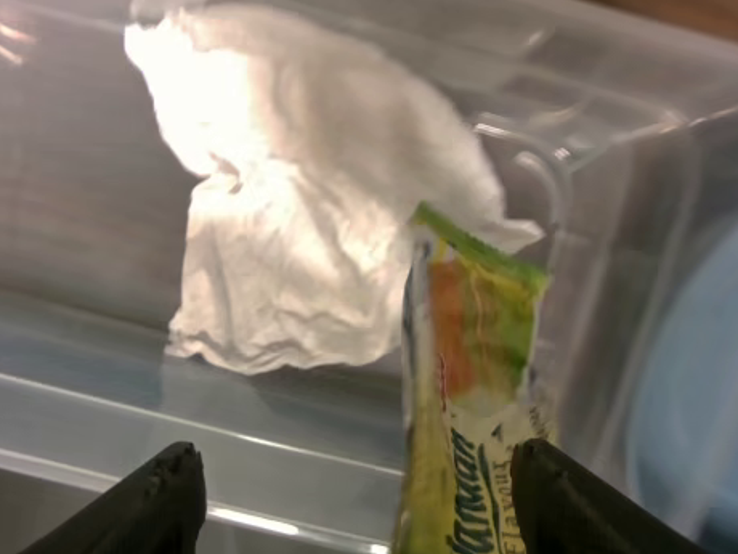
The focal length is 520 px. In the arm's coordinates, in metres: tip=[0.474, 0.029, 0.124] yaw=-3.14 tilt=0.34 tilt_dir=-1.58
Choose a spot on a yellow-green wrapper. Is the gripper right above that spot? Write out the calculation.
Yellow-green wrapper: pixel (475, 411)
Going straight down, the gripper lands at: (349, 338)
Gap right in the picture ≈ 0.034 m
Gap up in the picture ≈ -0.004 m
Picture right, in the arm's axes = (cos(yaw), sin(yaw)) = (cos(-3.14), sin(-3.14)) = (-1.000, -0.002)
Picture up, in the arm's axes = (-sin(yaw), cos(yaw)) = (0.002, -1.000)
Move = gap right × picture right + gap up × picture up = 0.034 × (-1.000, -0.002) + (-0.004) × (0.002, -1.000) = (-0.034, 0.004) m
New position = tip + move = (0.474, 0.029) + (-0.034, 0.004) = (0.440, 0.033) m
Distance to move = √((-0.034)² + 0.004²) = 0.034 m
Lined up (within 0.02 m)? 0.034 ≥ 0.02, so no
